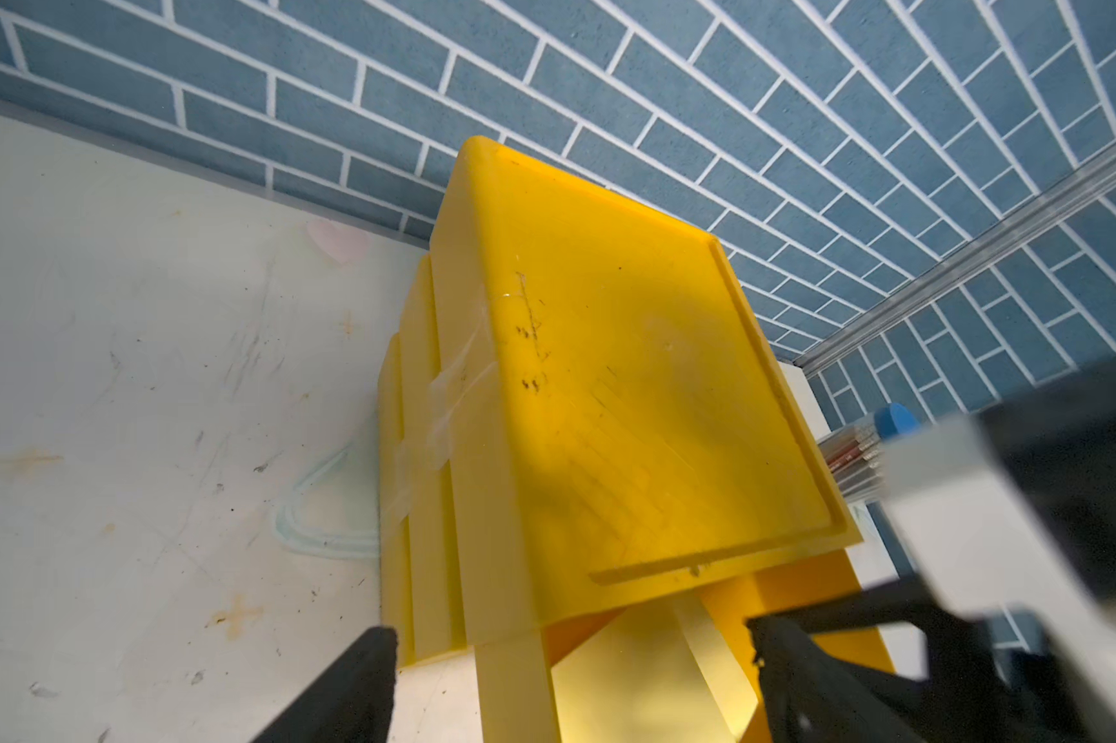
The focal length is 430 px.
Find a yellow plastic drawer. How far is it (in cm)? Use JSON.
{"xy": [622, 438], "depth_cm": 16.9}
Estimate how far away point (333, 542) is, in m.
0.30
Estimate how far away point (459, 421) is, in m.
0.19
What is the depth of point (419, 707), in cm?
27.4
